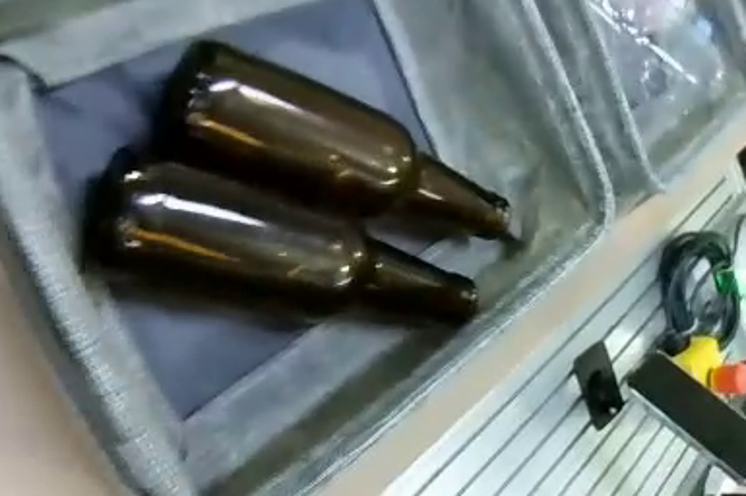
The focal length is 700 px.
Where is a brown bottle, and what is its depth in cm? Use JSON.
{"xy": [243, 115], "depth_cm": 27.0}
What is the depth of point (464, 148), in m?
0.410
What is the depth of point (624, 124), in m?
0.408
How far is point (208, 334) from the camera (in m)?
0.303
